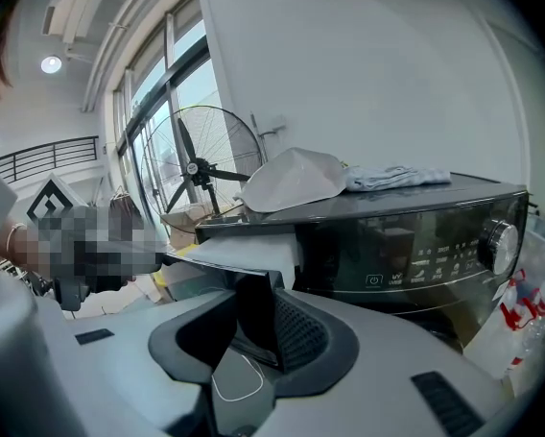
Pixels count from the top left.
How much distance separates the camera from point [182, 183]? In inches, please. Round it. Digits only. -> 30
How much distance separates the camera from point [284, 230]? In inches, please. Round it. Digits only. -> 7
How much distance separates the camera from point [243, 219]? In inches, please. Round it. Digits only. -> 9
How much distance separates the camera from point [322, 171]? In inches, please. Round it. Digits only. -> 9
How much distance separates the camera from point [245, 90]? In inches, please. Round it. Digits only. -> 30
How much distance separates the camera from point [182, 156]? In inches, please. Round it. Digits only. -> 58
